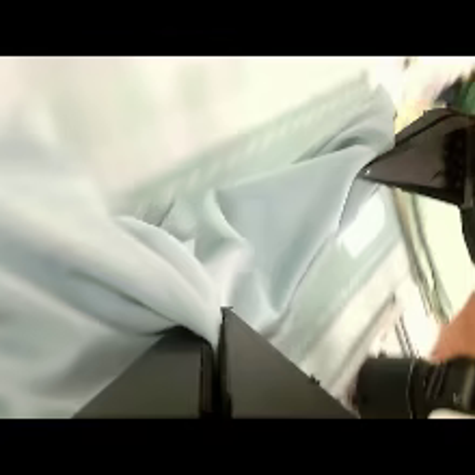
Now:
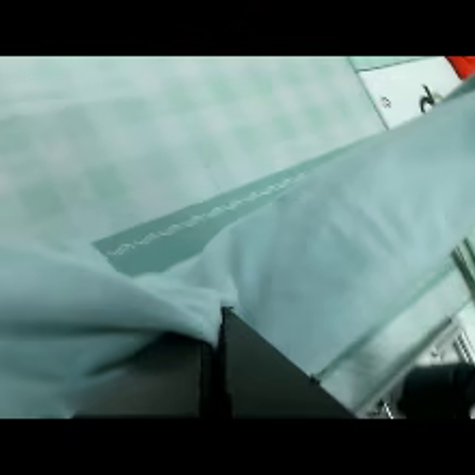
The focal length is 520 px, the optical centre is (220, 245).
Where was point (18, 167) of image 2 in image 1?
out of view
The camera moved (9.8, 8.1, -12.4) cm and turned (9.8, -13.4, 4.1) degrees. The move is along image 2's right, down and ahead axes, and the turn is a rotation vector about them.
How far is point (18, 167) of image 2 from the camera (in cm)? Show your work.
In image 1: out of view, so can't triangulate
Depth by eye ≈ 52.7 cm
